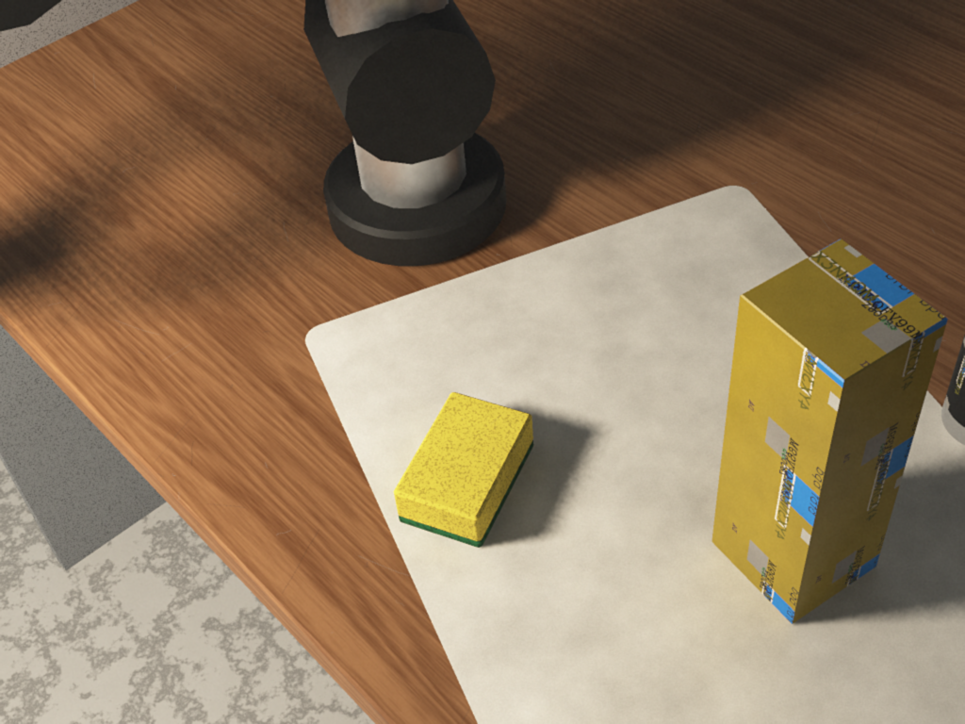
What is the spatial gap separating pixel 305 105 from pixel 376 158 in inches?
8.20

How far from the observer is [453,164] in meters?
0.937

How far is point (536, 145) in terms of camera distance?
3.414 ft

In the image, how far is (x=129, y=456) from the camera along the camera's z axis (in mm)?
872

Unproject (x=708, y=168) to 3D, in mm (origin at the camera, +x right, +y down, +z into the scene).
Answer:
(177, -152, 1007)

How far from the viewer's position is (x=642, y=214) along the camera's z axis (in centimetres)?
97.6

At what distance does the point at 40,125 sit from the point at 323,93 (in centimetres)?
24.4

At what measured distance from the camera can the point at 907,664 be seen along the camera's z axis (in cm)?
71.3

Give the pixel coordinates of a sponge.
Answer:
(465, 468)

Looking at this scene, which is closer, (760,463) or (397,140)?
(760,463)

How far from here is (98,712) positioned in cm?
145.3

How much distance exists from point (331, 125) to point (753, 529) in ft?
1.767

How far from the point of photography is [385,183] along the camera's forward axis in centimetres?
93.2

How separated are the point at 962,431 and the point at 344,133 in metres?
0.545

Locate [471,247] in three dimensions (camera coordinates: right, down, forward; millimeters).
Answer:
(-8, -85, 955)

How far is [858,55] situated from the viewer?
3.586 feet

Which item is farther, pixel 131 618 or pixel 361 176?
pixel 131 618

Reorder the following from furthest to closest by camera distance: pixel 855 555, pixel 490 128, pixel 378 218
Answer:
pixel 490 128 > pixel 378 218 > pixel 855 555
